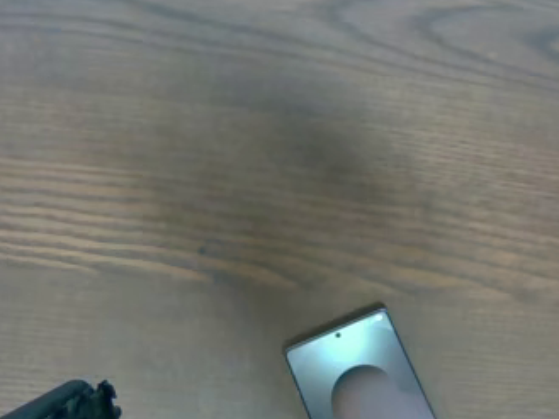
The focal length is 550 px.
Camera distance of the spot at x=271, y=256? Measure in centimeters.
Roughly 40.5 centimeters

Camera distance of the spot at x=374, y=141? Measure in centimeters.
Roughly 44.3 centimeters

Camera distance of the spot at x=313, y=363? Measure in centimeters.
Roughly 36.5 centimeters

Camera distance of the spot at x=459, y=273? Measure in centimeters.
Roughly 39.8 centimeters

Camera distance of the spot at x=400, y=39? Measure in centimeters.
Roughly 48.4 centimeters

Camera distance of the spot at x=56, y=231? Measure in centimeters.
Roughly 41.4 centimeters

